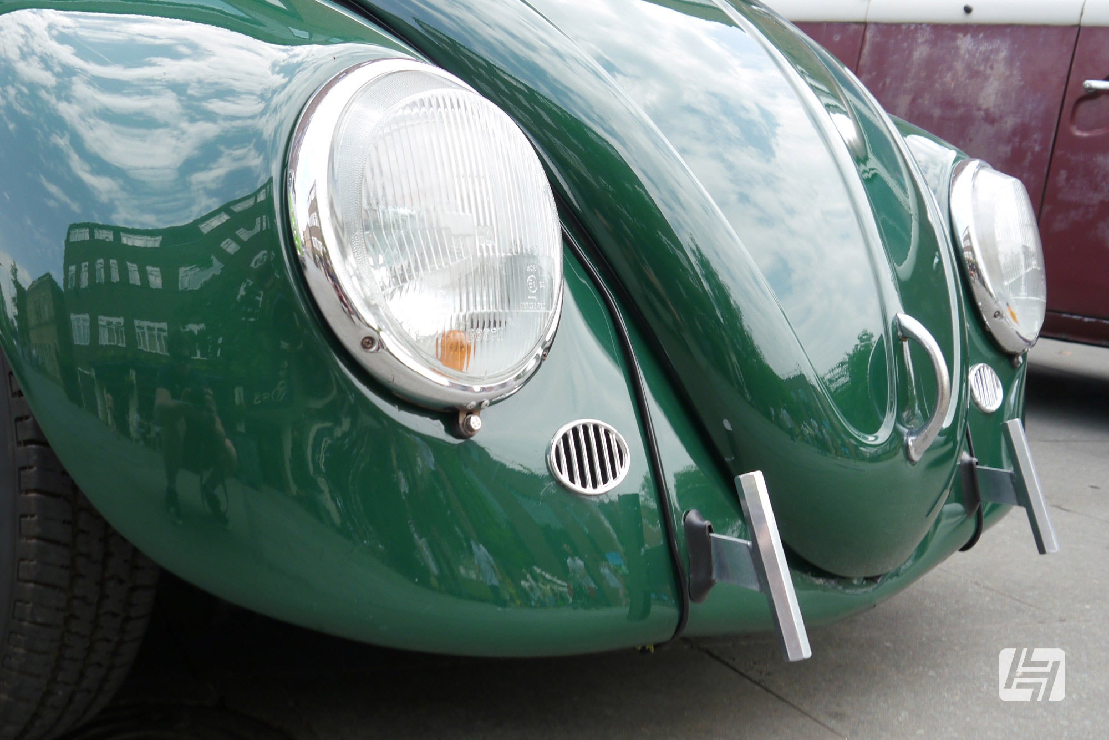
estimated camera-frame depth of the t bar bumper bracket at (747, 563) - 106.0 cm
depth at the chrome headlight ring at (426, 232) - 98.6 cm
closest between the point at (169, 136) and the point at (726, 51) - the point at (169, 136)
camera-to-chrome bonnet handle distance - 117.2 cm
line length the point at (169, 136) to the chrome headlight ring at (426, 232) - 16.3 cm
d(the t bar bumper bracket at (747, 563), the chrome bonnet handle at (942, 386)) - 21.9 cm
